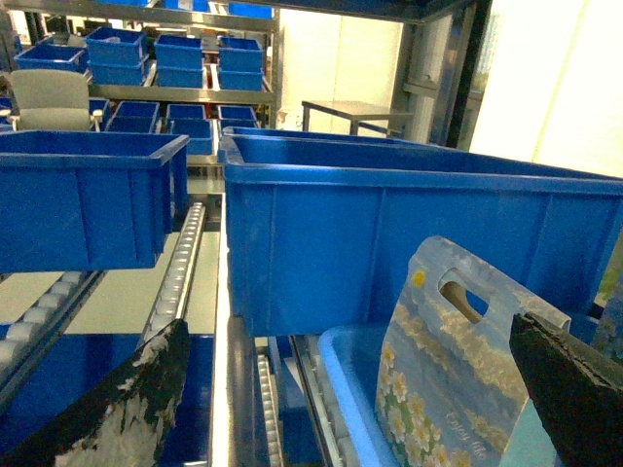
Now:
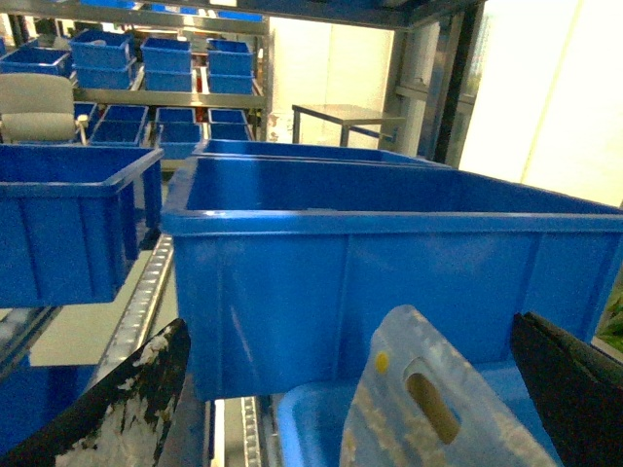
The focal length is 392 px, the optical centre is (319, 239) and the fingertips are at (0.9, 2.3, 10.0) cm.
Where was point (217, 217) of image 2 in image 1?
[273, 168]
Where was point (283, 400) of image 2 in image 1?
[322, 337]
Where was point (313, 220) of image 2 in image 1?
[354, 173]
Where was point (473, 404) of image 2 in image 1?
[498, 290]
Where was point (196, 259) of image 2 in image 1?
[251, 205]
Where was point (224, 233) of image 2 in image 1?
[278, 182]
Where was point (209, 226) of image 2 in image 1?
[266, 175]
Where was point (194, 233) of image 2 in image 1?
[252, 181]
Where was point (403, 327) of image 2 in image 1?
[436, 250]
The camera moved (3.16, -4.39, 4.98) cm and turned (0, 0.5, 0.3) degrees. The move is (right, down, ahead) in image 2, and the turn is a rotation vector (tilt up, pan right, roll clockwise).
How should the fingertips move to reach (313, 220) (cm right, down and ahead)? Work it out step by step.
Same point in image 1: (354, 173)
Lens distortion: small
Without the rotation = (354, 173) rotated by (0, -0.5, -0.3) degrees = (350, 173)
Parallax in y = 173 − 220 = -47 px
Pixels from centre = 173 − 239 = -66 px
Depth = (focal length × move down − pixels from centre × move ahead) ÷ parallax = (392 × (-4.39) − (-66) × 4.98) ÷ (-47) = (-1720.88 − (-328.68)) ÷ (-47) = -1392.2 ÷ (-47) = 29.6 cm
Right of the camera = (x − centre x) × depth ÷ focal length = (313 − 319) × 29.6 ÷ 392 = -0.5 cm
Down from the camera = (y − centre y) × depth ÷ focal length = (220 − 239) × 29.6 ÷ 392 = -1.4 cm
Offset = (right, down, depth) − fingertips = (-0.5, -1.4, 29.6) − (0.9, 2.3, 10.0) = (-1.4, -3.7, 19.6) cm
Between the fingers? no
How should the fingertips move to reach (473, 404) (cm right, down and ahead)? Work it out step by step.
Same point in image 1: (498, 290)
Lens distortion: small
Without the rotation = (498, 290) rotated by (0, -0.5, -0.3) degrees = (494, 289)
Parallax in y = 289 − 404 = -115 px
Pixels from centre = 289 − 239 = 50 px
Depth = (focal length × move down − pixels from centre × move ahead) ÷ parallax = (392 × (-4.39) − 50 × 4.98) ÷ (-115) = (-1720.88 − 249) ÷ (-115) = -1969.88 ÷ (-115) = 17.1 cm
Right of the camera = (x − centre x) × depth ÷ focal length = (473 − 319) × 17.1 ÷ 392 = 6.7 cm
Down from the camera = (y − centre y) × depth ÷ focal length = (404 − 239) × 17.1 ÷ 392 = 7.2 cm
Offset = (right, down, depth) − fingertips = (6.7, 7.2, 17.1) − (0.9, 2.3, 10.0) = (5.8, 4.9, 7.1) cm
Between the fingers? no
